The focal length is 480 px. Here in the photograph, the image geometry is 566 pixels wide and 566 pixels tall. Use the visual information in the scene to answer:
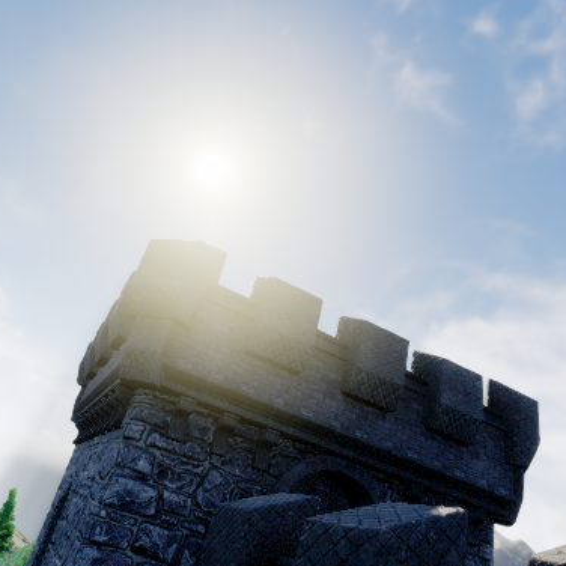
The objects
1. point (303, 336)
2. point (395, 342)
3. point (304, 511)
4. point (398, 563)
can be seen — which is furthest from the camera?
point (395, 342)

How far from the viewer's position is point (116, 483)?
351 inches

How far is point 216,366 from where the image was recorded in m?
10.1

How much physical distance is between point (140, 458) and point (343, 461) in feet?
15.4

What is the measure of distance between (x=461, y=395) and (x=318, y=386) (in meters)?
3.90

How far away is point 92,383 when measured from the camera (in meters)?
15.9

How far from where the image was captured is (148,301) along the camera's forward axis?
391 inches

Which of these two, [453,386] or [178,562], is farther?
[453,386]

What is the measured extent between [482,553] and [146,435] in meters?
8.97

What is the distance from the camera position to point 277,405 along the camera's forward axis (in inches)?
410

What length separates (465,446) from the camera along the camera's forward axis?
12.6 meters

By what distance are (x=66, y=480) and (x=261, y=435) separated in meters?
8.34

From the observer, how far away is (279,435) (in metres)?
10.7

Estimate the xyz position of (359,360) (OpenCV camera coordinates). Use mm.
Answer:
(1696, 1790, 11296)

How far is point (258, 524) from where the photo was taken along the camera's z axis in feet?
23.8

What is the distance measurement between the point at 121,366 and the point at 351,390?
516 cm

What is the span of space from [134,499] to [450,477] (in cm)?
757

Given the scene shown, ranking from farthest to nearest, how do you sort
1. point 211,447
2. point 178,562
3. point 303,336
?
1. point 303,336
2. point 211,447
3. point 178,562

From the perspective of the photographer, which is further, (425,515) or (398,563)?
(425,515)

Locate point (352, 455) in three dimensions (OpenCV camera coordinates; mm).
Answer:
(1528, 3900, 11041)

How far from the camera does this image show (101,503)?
8776mm

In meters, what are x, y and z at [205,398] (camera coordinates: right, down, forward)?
(-1.64, 2.37, 9.80)
